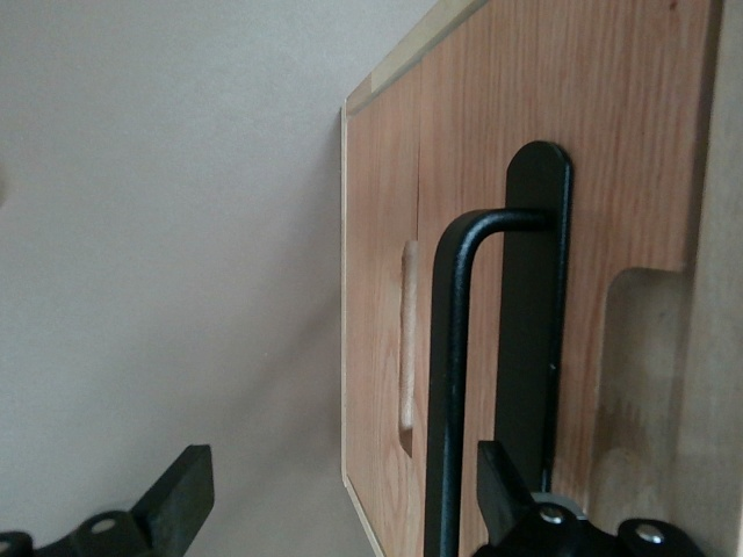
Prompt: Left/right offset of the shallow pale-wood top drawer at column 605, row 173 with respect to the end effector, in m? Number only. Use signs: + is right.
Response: 0.071

